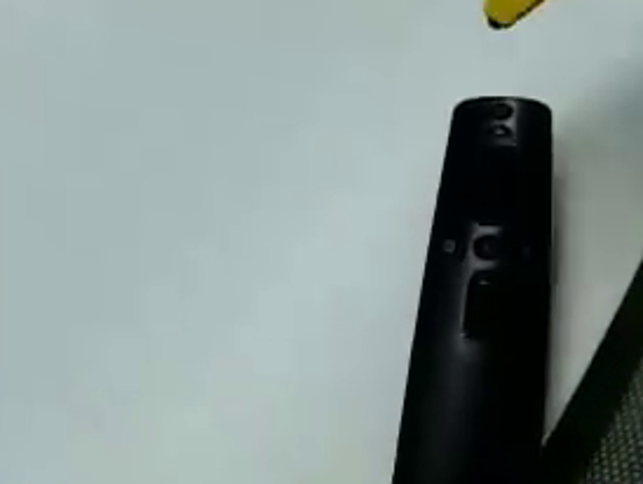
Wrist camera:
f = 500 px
> Work out whether the white table @ (113, 189) or the remote control @ (477, 327) is the more distant one. Reply in plain English.
The white table.
> checking depth order, the point at (271, 66) or the point at (181, 34) nearer the camera? Reply in plain English.
The point at (271, 66), I think.
> Give me the depth of the point at (376, 330). Reply in plain English.
Estimated at 155 millimeters.
> Which has the larger distance to the camera, the point at (125, 36) or the point at (317, 384)? Reply in plain English.
The more distant is the point at (125, 36).
> how far is the point at (125, 36) from the white table @ (113, 189) in real life
Reply in plain English.
Around 135 millimeters.
> From the camera's point of view, which is nearer: the point at (264, 381) or the point at (449, 12)? Reply in plain English.
The closer one is the point at (264, 381).
